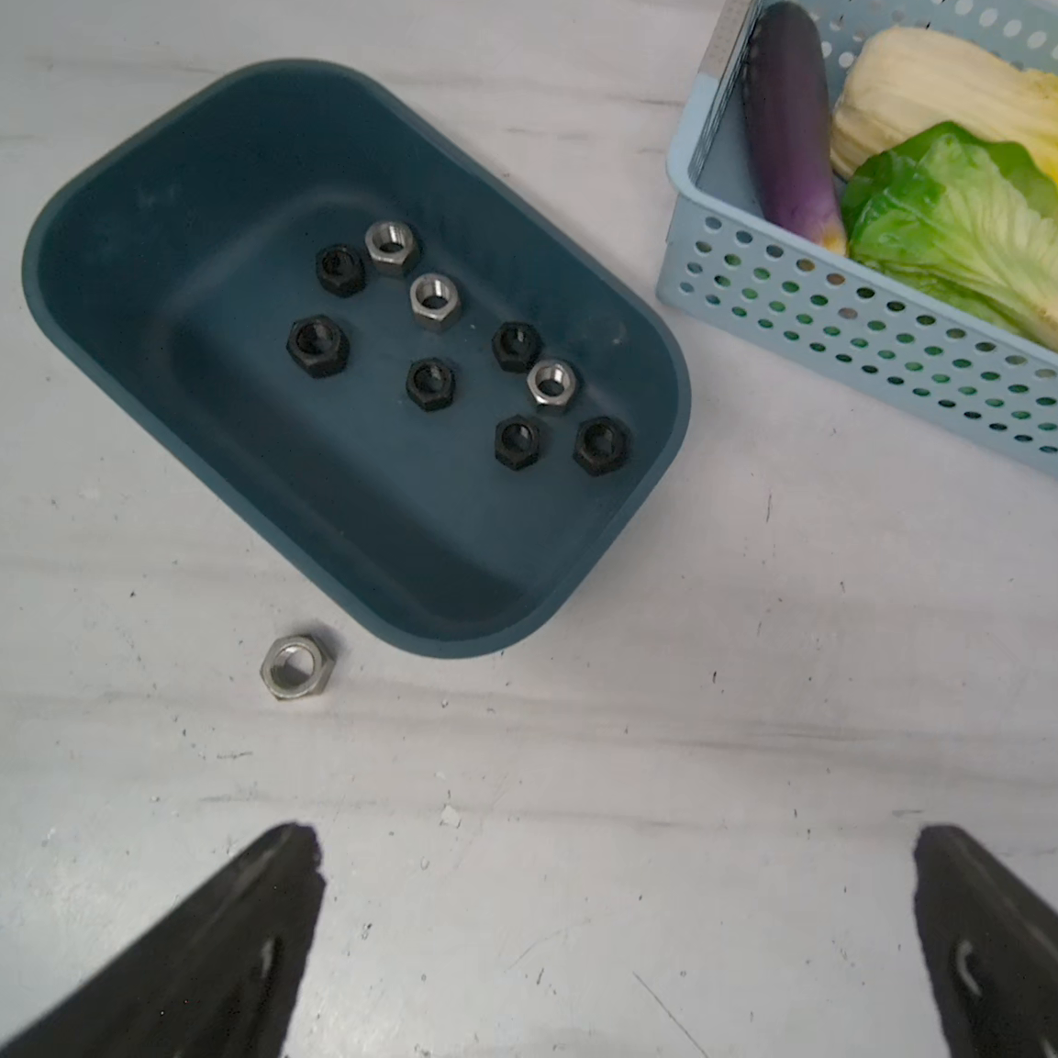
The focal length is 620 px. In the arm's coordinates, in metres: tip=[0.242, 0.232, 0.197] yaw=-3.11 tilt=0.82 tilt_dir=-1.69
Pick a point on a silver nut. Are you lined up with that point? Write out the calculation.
Silver nut: at (295, 670)
Going straight down, the gripper lands at: (553, 788)
Gap right in the image ≈ -0.111 m
Gap up in the image ≈ 0.043 m
Image right, in the arm's axes = (cos(yaw), sin(yaw)) = (cos(-3.11), sin(-3.11)) = (-1.000, -0.032)
Image up, in the arm's axes = (-sin(yaw), cos(yaw)) = (0.032, -1.000)
Move = gap right × image right + gap up × image up = -0.111 × (-1.000, -0.032) + 0.043 × (0.032, -1.000) = (0.112, -0.039) m
Target = tip + move = (0.242, 0.232) + (0.112, -0.039) = (0.354, 0.193) m
Distance to move = √(0.112² + (-0.039)²) = 0.119 m
Lined up (within 0.02 m)? 0.119 ≥ 0.02, so no
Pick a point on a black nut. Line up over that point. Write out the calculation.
Black nut: at (600, 444)
Going straight down, the gripper lands at: (553, 788)
Gap right in the image ≈ 0.017 m
Gap up in the image ≈ 0.149 m
Image right, in the arm's axes = (cos(yaw), sin(yaw)) = (cos(-3.11), sin(-3.11)) = (-1.000, -0.032)
Image up, in the arm's axes = (-sin(yaw), cos(yaw)) = (0.032, -1.000)
Move = gap right × image right + gap up × image up = 0.017 × (-1.000, -0.032) + 0.149 × (0.032, -1.000) = (-0.012, -0.150) m
Target = tip + move = (0.242, 0.232) + (-0.012, -0.150) = (0.230, 0.082) m
Distance to move = √((-0.012)² + (-0.150)²) = 0.150 m
Lined up before moving (within 0.02 m)? 0.150 ≥ 0.02, so no
